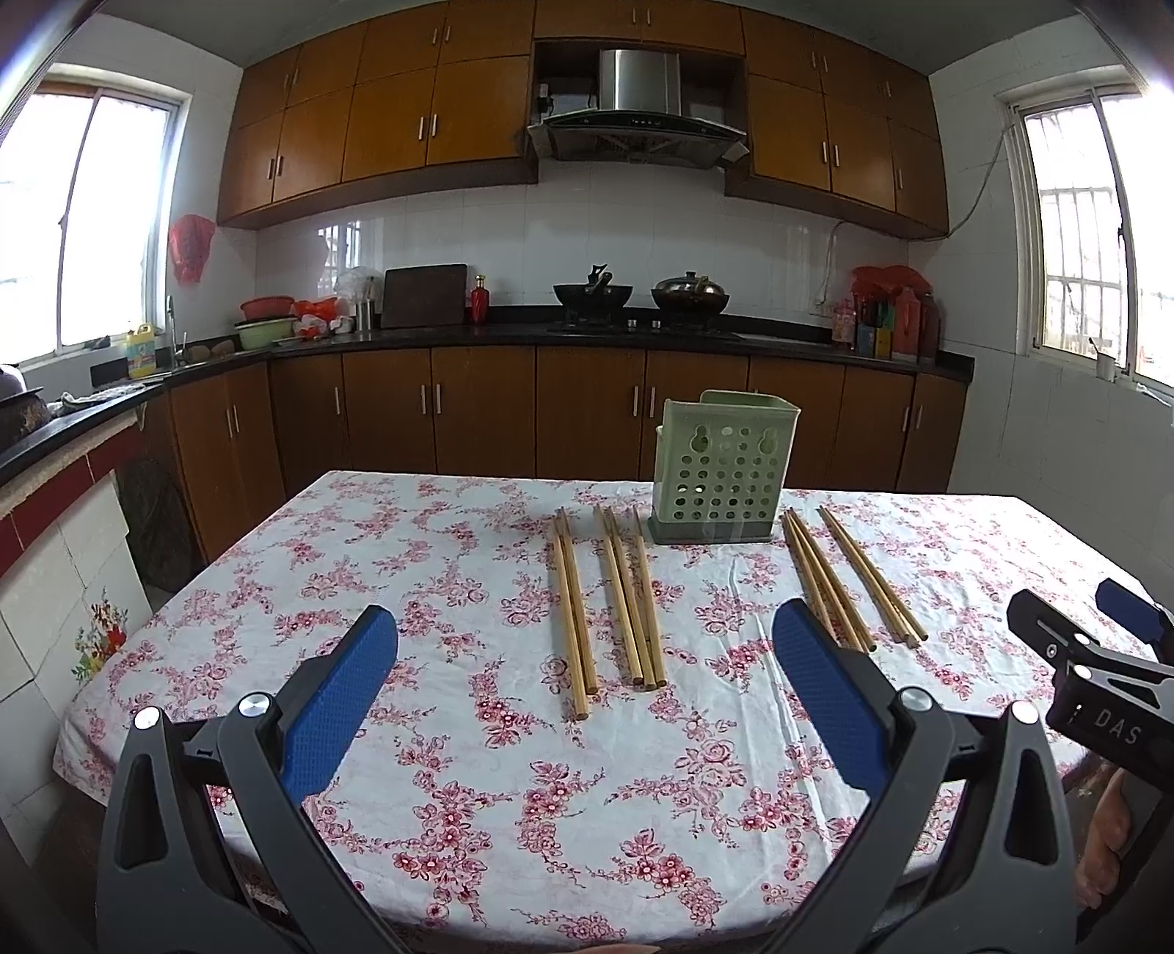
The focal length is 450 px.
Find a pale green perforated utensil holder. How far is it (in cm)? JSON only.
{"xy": [720, 470], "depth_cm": 40.9}
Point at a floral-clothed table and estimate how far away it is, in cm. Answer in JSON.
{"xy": [441, 588], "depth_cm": 34.9}
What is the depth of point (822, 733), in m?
0.075
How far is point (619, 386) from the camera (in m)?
1.530
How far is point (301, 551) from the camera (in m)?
0.366
